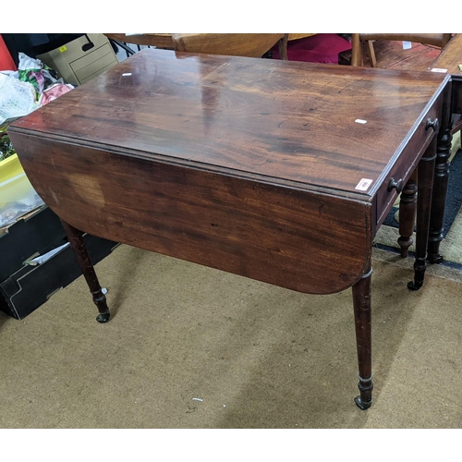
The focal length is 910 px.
How far from the camera would you say the drawer front is? No need to be exact.

Maybe 2.3 meters.

Distance of the mahogany pembroke table at pixel [241, 167] from the lens? No need to be exact.

Looks like 2.2 meters.

I need the actual distance from the spot at [285, 202] to the turned table leg at pixel [440, 181], not the on-screen one. No need to be exact.

Around 0.8 meters, point to point.

Is the cardboard box at pixel [81, 58] less than 7.6 meters away from where the picture was taken?

Yes.

For this image, is the spot at [441, 390] less than 4 meters away from the camera?

Yes.

